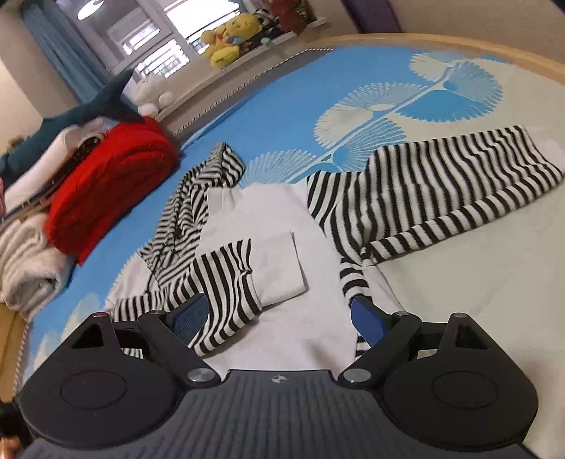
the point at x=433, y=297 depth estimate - 214mm.
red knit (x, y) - x=109, y=187
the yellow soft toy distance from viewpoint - 1096mm.
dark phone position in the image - No dark phone in this image.
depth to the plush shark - 730mm.
